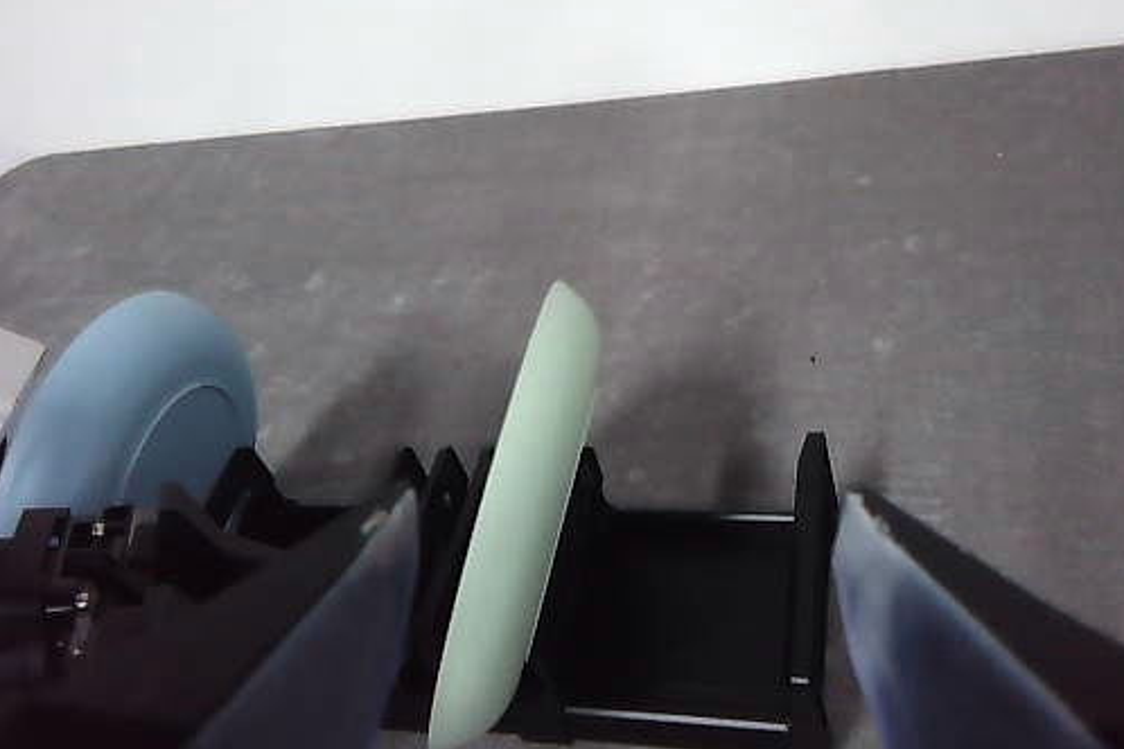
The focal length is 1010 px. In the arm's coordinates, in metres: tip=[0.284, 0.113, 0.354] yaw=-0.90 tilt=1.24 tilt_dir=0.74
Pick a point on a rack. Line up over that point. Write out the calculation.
Rack: at (703, 610)
Where the gripper would land: below the picture
Offset right in the picture ≈ 0.010 m
Offset up in the picture ≈ -0.021 m (measured in the arm's xy plane; from this camera angle, the point appears above the landing spot)
Picture right, in the arm's axes = (cos(yaw), sin(yaw)) = (cos(-0.90), sin(-0.90)) = (0.622, -0.783)
Picture up, in the arm's axes = (-sin(yaw), cos(yaw)) = (0.783, 0.622)
Move = offset right * picture right + offset up * picture up = 0.010 * (0.622, -0.783) + (-0.021) * (0.783, 0.622) = (-0.010, -0.021) m
Goal = tip + move = (0.284, 0.113) + (-0.010, -0.021) = (0.274, 0.092) m
Length of the move = sqrt((-0.010)^2 + (-0.021)^2) = 0.023 m
Lined up already (within 0.02 m)? 0.023 >= 0.02, so no
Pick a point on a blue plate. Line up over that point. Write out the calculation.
Blue plate: at (113, 395)
Where the gripper would land: below the picture
Offset right in the picture ≈ -0.249 m
Offset up in the picture ≈ 0.225 m
Picture right, in the arm's axes = (cos(yaw), sin(yaw)) = (cos(-0.90), sin(-0.90)) = (0.622, -0.783)
Picture up, in the arm's axes = (-sin(yaw), cos(yaw)) = (0.783, 0.622)
Move = offset right * picture right + offset up * picture up = -0.249 * (0.622, -0.783) + 0.225 * (0.783, 0.622) = (0.021, 0.335) m
Goal = tip + move = (0.284, 0.113) + (0.021, 0.335) = (0.305, 0.448) m
Length of the move = sqrt(0.021^2 + 0.335^2) = 0.336 m
Lined up already (within 0.02 m)? 0.336 >= 0.02, so no
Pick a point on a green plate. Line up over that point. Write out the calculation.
Green plate: at (511, 499)
Where the gripper would land: below the picture
Offset right in the picture ≈ -0.072 m
Offset up in the picture ≈ 0.145 m
Picture right, in the arm's axes = (cos(yaw), sin(yaw)) = (cos(-0.90), sin(-0.90)) = (0.622, -0.783)
Picture up, in the arm's axes = (-sin(yaw), cos(yaw)) = (0.783, 0.622)
Move = offset right * picture right + offset up * picture up = -0.072 * (0.622, -0.783) + 0.145 * (0.783, 0.622) = (0.069, 0.147) m
Goal = tip + move = (0.284, 0.113) + (0.069, 0.147) = (0.353, 0.260) m
Length of the move = sqrt(0.069^2 + 0.147^2) = 0.162 m
Lined up already (within 0.02 m)? 0.162 >= 0.02, so no
